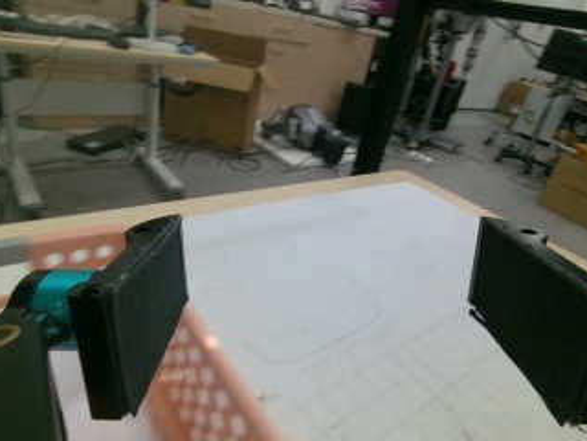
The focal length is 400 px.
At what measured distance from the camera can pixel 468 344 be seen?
0.363 metres

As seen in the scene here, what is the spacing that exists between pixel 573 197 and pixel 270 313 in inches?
111.77

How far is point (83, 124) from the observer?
223.8cm

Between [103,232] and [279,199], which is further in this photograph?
[279,199]

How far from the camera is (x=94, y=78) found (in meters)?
1.823

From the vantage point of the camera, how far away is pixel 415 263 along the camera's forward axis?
471 mm

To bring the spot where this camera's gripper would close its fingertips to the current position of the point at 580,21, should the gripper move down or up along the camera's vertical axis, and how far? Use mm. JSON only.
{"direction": "up", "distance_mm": 492}

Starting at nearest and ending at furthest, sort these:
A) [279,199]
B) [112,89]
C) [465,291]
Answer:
[465,291]
[279,199]
[112,89]

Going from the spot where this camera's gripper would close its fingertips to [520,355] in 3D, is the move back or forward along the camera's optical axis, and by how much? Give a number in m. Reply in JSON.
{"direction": "back", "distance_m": 0.034}

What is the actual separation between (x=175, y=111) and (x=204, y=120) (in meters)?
0.177

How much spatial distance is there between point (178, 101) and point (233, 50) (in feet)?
1.520

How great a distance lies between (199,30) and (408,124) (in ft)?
7.107

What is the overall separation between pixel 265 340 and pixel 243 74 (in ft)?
6.898

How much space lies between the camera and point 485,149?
3.797m

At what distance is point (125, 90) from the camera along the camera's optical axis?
1.853 metres

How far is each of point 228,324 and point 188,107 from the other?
86.92 inches

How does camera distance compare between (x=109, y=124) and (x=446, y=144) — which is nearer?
(x=109, y=124)

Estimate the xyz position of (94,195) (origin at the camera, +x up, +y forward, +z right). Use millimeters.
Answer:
(106, 1693, -853)

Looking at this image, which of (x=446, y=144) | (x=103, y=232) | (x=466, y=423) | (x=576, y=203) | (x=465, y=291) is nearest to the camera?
(x=103, y=232)

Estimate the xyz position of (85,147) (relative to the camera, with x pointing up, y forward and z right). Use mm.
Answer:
(376, 2045, -1079)

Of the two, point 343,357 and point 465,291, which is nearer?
point 343,357

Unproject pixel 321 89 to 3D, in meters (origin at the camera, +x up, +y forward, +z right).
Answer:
(1.042, 3.163, 0.225)

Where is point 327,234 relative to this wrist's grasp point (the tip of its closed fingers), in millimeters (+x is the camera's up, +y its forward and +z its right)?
(-10, 381, 33)

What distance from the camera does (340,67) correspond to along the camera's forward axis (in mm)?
3208

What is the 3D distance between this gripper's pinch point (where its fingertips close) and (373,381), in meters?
0.230

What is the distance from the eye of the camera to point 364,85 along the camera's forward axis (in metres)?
3.158

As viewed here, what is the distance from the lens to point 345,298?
1.276 feet
